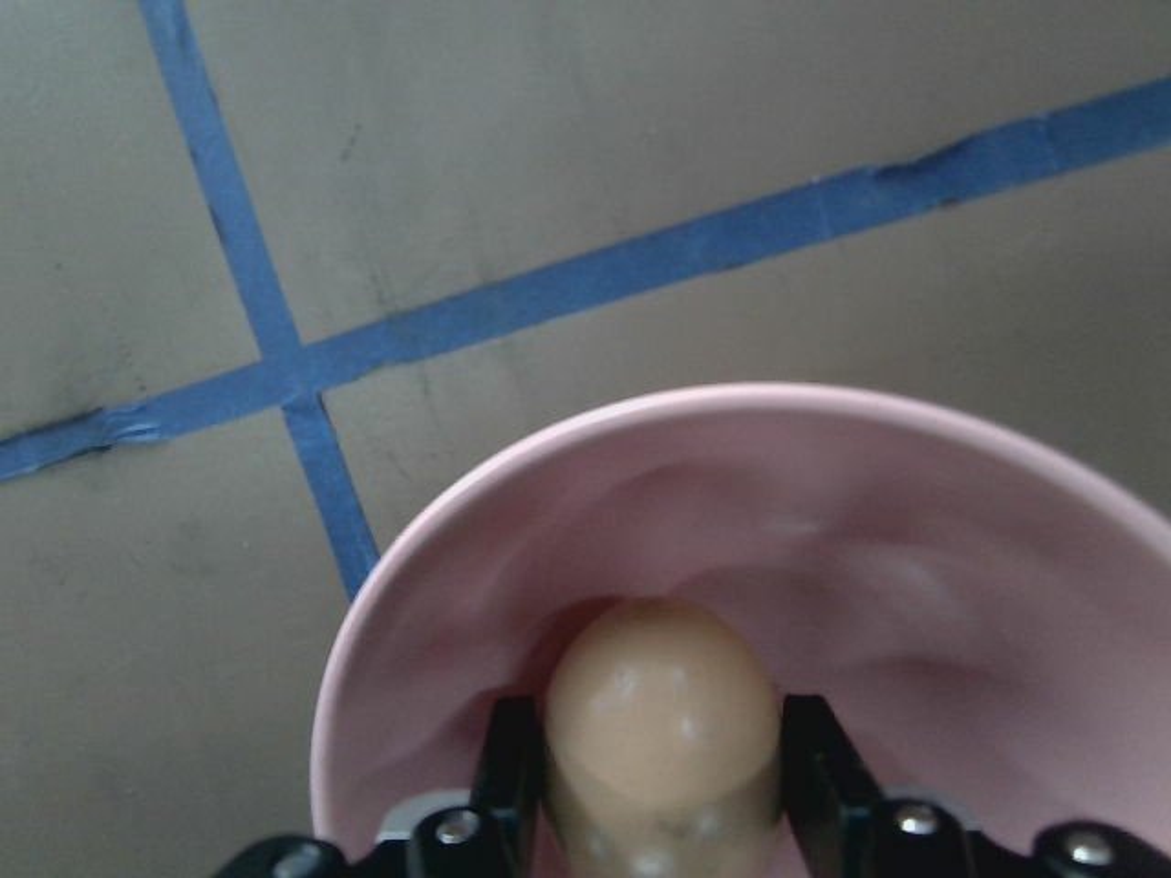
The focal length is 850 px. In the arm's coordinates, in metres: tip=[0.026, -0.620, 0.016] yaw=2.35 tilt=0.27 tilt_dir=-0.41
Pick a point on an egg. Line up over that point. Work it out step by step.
Egg: at (661, 705)
Where the gripper would land: (655, 745)
Gap right in the picture ≈ 0.006 m
Gap up in the picture ≈ 0.021 m
Picture right, in the arm's axes = (cos(yaw), sin(yaw)) = (cos(2.35), sin(2.35)) = (-0.703, 0.711)
Picture up, in the arm's axes = (-sin(yaw), cos(yaw)) = (-0.711, -0.703)
Move = gap right * picture right + gap up * picture up = 0.006 * (-0.703, 0.711) + 0.021 * (-0.711, -0.703) = (-0.019, -0.010) m
Target = tip + move = (0.026, -0.620) + (-0.019, -0.010) = (0.007, -0.630) m
Distance to move = sqrt((-0.019)^2 + (-0.010)^2) = 0.021 m
Already lined up (within 0.02 m)? 0.021 >= 0.02, so no
